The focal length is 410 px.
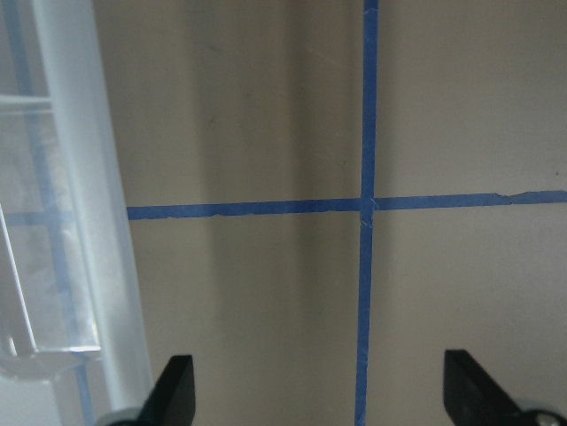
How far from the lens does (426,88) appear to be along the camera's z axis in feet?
0.967

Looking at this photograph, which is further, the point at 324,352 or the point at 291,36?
the point at 324,352

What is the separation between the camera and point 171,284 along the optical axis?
326mm

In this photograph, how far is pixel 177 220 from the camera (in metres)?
0.312

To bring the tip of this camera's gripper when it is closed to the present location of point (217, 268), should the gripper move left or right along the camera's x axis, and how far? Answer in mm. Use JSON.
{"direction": "left", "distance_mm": 65}

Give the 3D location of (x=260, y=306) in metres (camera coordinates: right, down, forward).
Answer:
(-0.020, 0.076, 0.336)

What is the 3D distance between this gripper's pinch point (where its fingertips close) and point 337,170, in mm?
175

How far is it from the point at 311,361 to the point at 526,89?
271 mm

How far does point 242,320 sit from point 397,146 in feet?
0.605

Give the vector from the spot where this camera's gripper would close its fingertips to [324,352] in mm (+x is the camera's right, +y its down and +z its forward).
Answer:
(22, 61, 191)

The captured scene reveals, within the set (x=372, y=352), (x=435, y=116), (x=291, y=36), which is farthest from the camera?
(x=372, y=352)

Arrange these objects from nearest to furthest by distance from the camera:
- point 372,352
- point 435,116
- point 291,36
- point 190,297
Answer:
point 291,36 → point 435,116 → point 190,297 → point 372,352

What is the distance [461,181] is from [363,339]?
0.152 m

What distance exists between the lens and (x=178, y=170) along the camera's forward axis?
0.301 meters

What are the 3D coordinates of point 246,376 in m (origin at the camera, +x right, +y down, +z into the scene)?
(-0.033, 0.140, 0.354)

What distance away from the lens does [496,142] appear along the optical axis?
30.8 cm

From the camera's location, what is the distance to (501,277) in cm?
34.0

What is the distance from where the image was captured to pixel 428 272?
0.335m

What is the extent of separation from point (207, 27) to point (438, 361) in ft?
1.069

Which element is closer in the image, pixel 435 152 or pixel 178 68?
pixel 178 68

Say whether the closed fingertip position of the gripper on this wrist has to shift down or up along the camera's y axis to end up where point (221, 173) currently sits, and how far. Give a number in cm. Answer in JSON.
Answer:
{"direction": "up", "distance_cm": 8.7}

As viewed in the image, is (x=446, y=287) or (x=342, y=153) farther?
(x=446, y=287)

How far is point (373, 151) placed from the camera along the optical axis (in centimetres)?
30.5

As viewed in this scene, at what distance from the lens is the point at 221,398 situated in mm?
358

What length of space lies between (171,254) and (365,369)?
0.633 ft

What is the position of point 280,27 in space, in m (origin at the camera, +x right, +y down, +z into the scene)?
(-0.003, -0.125, 0.279)

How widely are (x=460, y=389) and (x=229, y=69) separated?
0.778 ft
